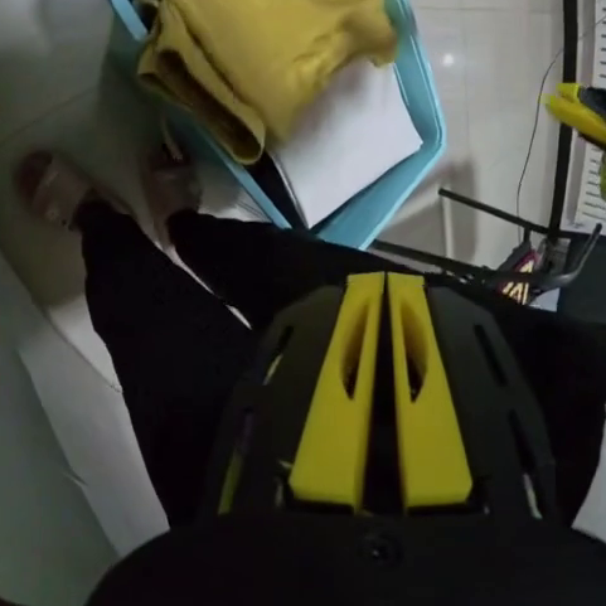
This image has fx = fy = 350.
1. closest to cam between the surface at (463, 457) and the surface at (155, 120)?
The surface at (463, 457)
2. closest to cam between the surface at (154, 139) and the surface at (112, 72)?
The surface at (112, 72)
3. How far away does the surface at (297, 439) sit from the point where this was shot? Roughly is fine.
Around 74 millimetres
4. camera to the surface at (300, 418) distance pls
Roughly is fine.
Around 78 millimetres
